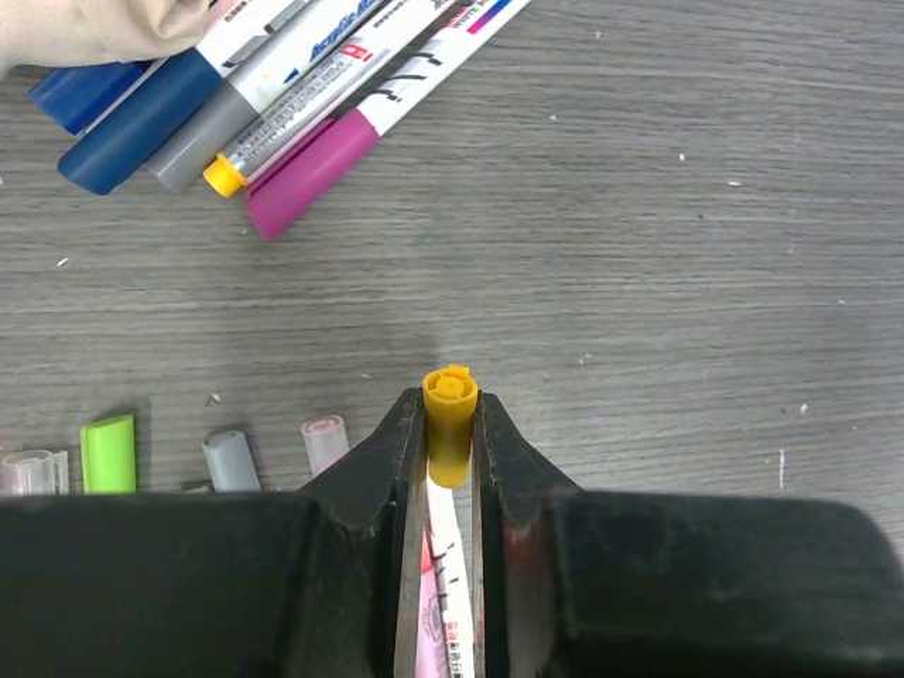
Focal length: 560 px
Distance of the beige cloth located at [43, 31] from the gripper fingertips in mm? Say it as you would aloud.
One hundred eighteen millimetres.
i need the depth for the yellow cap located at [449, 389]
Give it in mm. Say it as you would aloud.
One hundred twenty-three millimetres.
